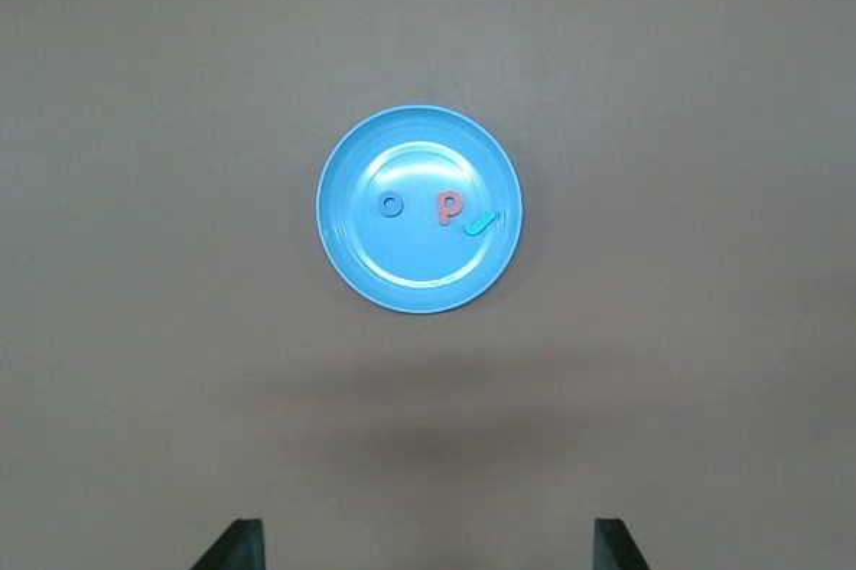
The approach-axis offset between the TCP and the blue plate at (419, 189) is 40.5 cm.
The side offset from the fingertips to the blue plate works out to 3.7 cm to the left.
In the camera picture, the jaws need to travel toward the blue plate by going up.
